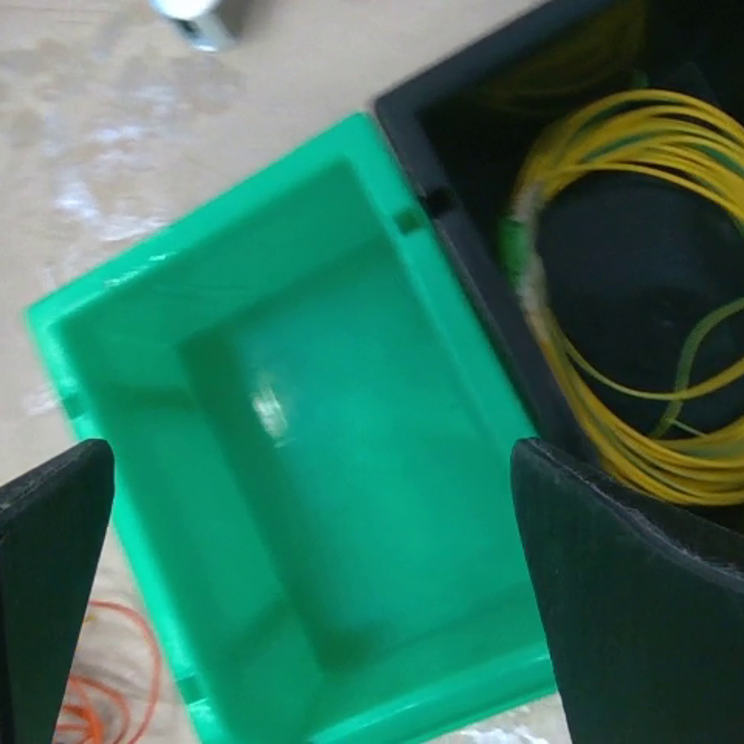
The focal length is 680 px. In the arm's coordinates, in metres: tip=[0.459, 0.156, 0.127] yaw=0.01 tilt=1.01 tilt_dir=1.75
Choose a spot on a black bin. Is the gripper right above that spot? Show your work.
Black bin: at (727, 50)
Spot straight below the gripper: (387, 447)
Gap right in the image ≈ 0.113 m
Gap up in the image ≈ 0.125 m
Image right, in the arm's axes = (cos(yaw), sin(yaw)) = (cos(0.01), sin(0.01)) = (1.000, 0.010)
Image up, in the arm's axes = (-sin(yaw), cos(yaw)) = (-0.010, 1.000)
Move = gap right · image right + gap up · image up = 0.113 · (1.000, 0.010) + 0.125 · (-0.010, 1.000) = (0.112, 0.126) m
Goal = tip + move = (0.459, 0.156) + (0.112, 0.126) = (0.571, 0.282) m
Length of the move = √(0.112² + 0.126²) = 0.169 m
Lined up (within 0.02 m)? 0.169 ≥ 0.02, so no
